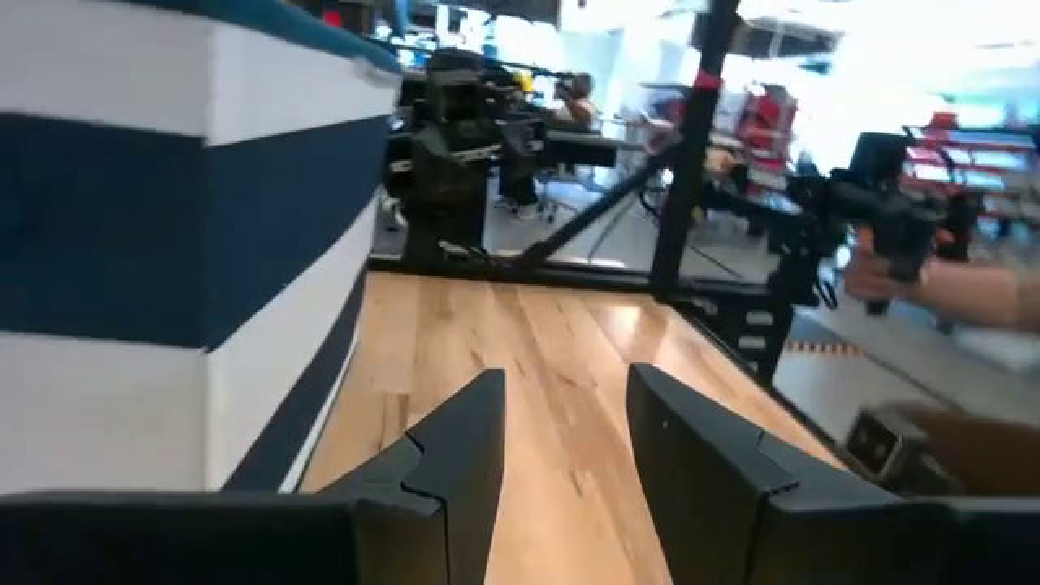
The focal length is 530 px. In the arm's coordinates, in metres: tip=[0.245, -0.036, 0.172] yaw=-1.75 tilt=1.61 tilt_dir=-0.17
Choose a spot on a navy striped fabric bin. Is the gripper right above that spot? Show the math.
Navy striped fabric bin: pixel (192, 111)
Spot straight below the gripper: below the picture
Error right in the picture ≈ -0.104 m
Error up in the picture ≈ 0.047 m
Picture right, in the arm's axes = (cos(yaw), sin(yaw)) = (cos(-1.75), sin(-1.75)) = (-0.178, -0.984)
Picture up, in the arm's axes = (-sin(yaw), cos(yaw)) = (0.984, -0.178)
Move = error right * picture right + error up * picture up = -0.104 * (-0.178, -0.984) + 0.047 * (0.984, -0.178) = (0.065, 0.094) m
New position = tip + move = (0.245, -0.036) + (0.065, 0.094) = (0.310, 0.058) m
Length of the move = sqrt(0.065^2 + 0.094^2) = 0.114 m
Lined up (within 0.02 m)? 0.114 >= 0.02, so no
